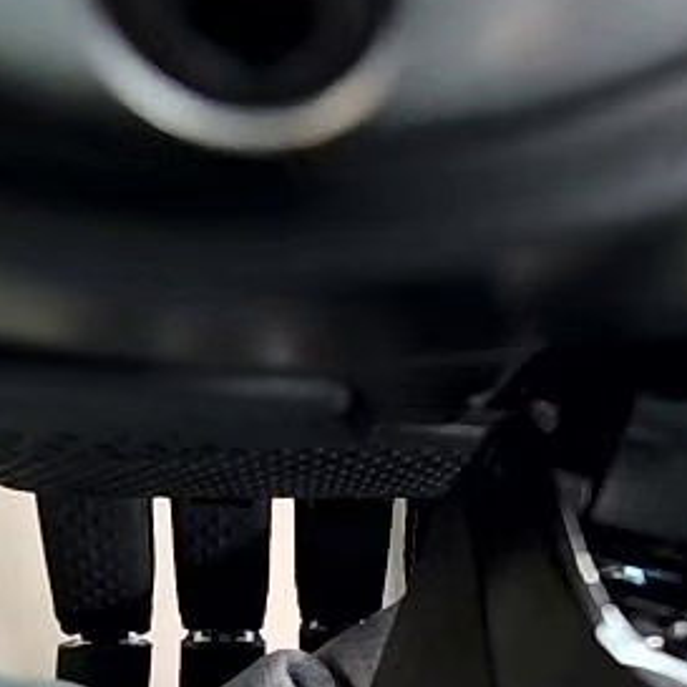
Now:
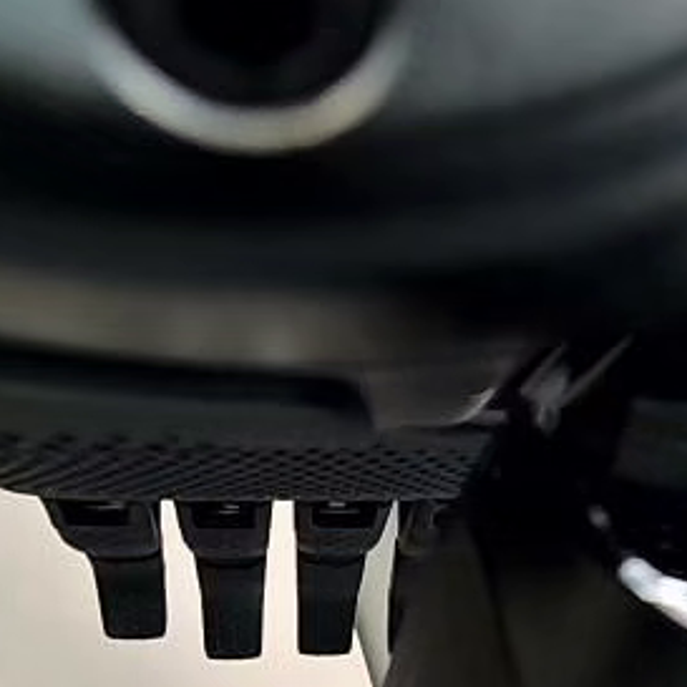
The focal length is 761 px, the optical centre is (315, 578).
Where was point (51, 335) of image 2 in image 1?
on the gripper
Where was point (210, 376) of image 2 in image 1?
on the gripper
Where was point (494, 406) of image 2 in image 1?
on the gripper
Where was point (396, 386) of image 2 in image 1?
on the gripper
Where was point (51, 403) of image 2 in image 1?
on the gripper
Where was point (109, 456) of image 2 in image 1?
on the gripper
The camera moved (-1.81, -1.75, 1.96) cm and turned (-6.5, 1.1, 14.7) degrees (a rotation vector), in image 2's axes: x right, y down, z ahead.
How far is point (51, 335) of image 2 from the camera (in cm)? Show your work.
Match in image 1: it moves with the camera, so can't triangulate
Depth by eye ≈ 5.8 cm
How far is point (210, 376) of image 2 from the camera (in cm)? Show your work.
Match in image 1: it moves with the camera, so can't triangulate
Depth by eye ≈ 6.3 cm
